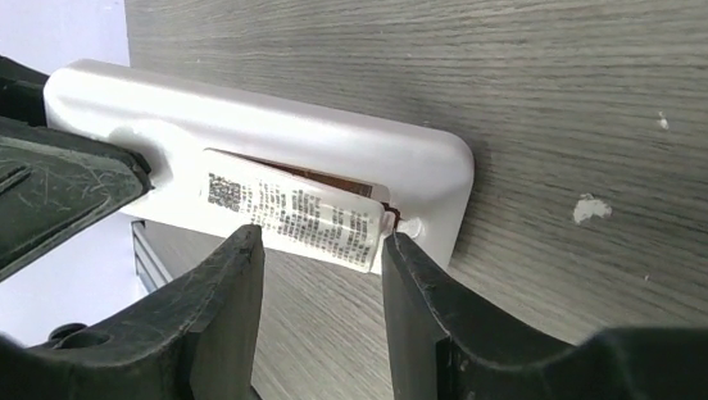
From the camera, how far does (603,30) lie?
0.12 m

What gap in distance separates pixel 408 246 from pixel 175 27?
1.191ft

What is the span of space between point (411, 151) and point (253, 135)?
0.04 m

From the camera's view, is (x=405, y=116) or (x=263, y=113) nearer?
(x=263, y=113)

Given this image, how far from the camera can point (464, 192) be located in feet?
0.52

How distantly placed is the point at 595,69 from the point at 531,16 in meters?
0.02

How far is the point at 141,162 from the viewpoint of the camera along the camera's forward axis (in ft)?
0.53

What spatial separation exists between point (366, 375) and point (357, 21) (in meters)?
0.15

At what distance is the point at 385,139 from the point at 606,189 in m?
0.06

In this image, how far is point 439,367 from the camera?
72 mm

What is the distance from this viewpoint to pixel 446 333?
80 mm

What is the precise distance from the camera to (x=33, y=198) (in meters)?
0.17

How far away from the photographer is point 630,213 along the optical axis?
125 millimetres

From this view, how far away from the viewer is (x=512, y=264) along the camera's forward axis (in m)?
0.16

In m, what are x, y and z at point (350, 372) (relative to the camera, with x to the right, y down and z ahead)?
(-0.002, 0.078, 0.255)

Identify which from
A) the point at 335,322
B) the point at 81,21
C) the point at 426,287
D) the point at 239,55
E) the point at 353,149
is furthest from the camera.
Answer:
the point at 81,21

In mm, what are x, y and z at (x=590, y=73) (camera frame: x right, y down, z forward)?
(54, -29, 128)

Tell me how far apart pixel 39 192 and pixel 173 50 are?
0.996 ft

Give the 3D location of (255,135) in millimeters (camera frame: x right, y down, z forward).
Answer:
(-28, -19, 157)

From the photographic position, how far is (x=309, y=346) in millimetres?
291

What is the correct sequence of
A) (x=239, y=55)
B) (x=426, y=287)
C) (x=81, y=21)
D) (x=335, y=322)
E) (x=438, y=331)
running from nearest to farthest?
(x=438, y=331), (x=426, y=287), (x=335, y=322), (x=239, y=55), (x=81, y=21)

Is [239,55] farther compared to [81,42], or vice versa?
[81,42]
